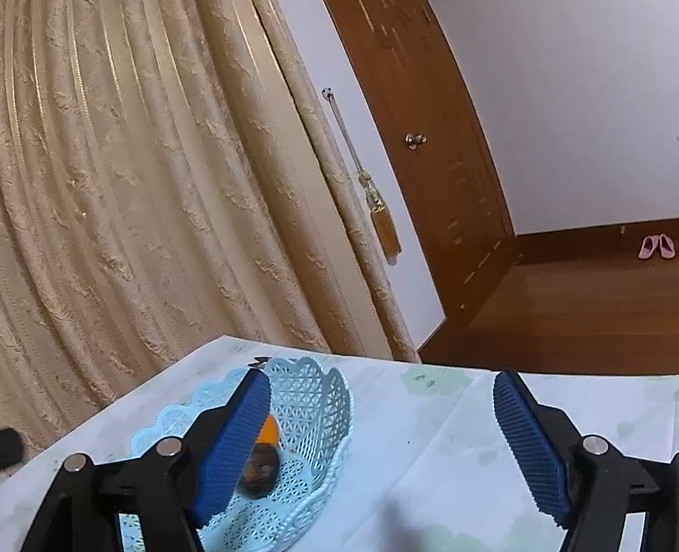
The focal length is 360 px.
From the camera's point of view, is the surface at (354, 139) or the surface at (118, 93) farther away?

The surface at (354, 139).

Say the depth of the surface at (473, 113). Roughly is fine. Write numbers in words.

Two hundred four centimetres.

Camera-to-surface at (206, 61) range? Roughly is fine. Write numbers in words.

Eighty-one centimetres.

